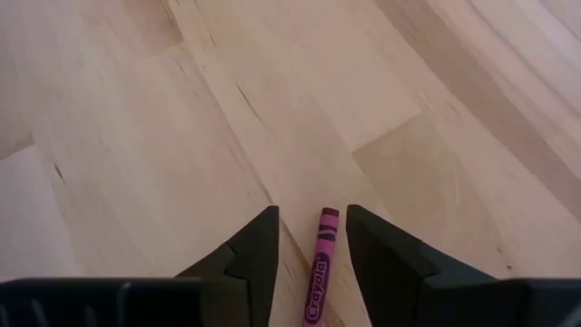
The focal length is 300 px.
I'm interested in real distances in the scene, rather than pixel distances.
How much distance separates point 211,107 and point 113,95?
54 millimetres

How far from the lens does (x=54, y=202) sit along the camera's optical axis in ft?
0.462

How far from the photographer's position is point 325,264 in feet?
0.418

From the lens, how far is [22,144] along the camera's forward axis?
5.88 inches

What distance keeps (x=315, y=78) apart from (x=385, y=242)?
0.357 ft

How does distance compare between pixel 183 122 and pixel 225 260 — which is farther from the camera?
pixel 183 122

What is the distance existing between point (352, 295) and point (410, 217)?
0.148 ft

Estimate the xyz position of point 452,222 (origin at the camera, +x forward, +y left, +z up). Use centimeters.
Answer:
(13.8, -7.8, -2.7)

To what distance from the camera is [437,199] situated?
0.464ft

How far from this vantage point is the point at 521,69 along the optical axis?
0.533ft

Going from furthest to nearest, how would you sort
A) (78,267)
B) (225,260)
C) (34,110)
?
(34,110) > (78,267) > (225,260)

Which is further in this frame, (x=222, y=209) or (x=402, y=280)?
(x=222, y=209)

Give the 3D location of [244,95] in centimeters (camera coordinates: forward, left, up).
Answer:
(15.7, 2.3, 3.7)

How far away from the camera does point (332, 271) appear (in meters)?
0.132

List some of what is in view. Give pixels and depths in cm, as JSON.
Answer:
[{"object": "magenta crayon", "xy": [321, 263], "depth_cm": 12.7}]

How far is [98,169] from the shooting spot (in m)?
0.146

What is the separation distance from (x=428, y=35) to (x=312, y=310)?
0.523ft

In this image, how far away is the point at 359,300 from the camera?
0.129m
